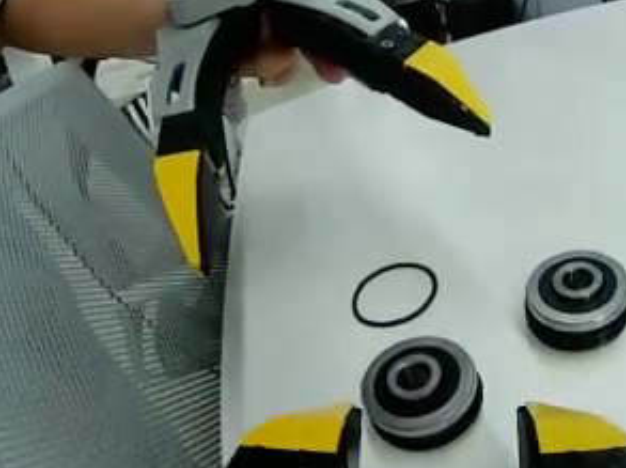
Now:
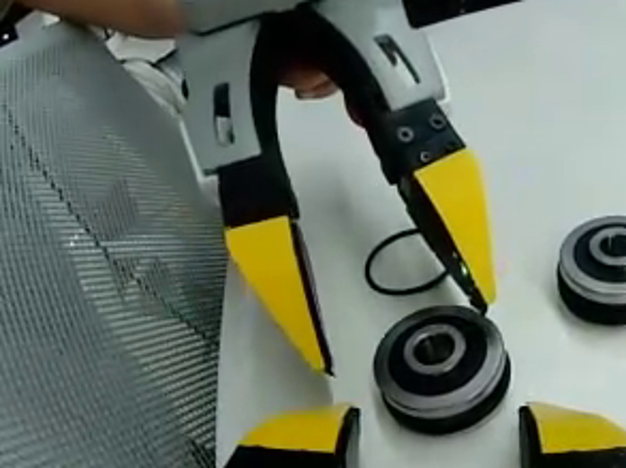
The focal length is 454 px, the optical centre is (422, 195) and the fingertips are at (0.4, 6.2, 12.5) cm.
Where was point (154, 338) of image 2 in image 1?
[161, 374]
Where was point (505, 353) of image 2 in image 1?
[477, 378]
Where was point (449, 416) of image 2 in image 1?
[431, 434]
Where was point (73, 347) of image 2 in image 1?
[88, 382]
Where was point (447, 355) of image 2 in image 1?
[425, 381]
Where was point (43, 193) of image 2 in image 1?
[51, 237]
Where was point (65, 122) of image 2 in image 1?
[66, 166]
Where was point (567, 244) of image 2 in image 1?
[532, 279]
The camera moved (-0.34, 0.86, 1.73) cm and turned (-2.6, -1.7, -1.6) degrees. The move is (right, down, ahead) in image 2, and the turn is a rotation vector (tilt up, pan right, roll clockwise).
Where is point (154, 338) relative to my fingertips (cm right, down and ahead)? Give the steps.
Match in image 1: (161, 374)
Lens distortion: too large to triangulate
Depth by eye: about 17.4 cm
Right of the camera: about -12.3 cm
Down from the camera: about 6.6 cm
From the fingertips = (right, down, depth) - fingertips = (-12.3, 6.6, 17.4) - (0.4, 6.2, 12.5) = (-12.7, 0.4, 4.9) cm
Is that point where the fingertips would close? no
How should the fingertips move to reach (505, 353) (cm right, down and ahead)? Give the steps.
Match in image 1: (477, 378)
Lens distortion: small
Without the rotation = (477, 378) rotated by (2.6, 1.7, 1.6) degrees = (485, 357)
Parallax in x = 485 - 505 = -20 px
Pixels from centre = 485 - 422 = 63 px
Depth = (focal length * move right - pixels from centre * move ahead) / parallax = (454 * (-0.34) - 63 * 1.73) / (-20) = (-154.36 - 108.99) / (-20) = -263.35 / (-20) = 13.2 cm
Right of the camera: about 2.5 cm
Down from the camera: about 4.9 cm
From the fingertips = (right, down, depth) - fingertips = (2.5, 4.9, 13.2) - (0.4, 6.2, 12.5) = (2.1, -1.3, 0.7) cm
Is that point where the fingertips would close? maybe
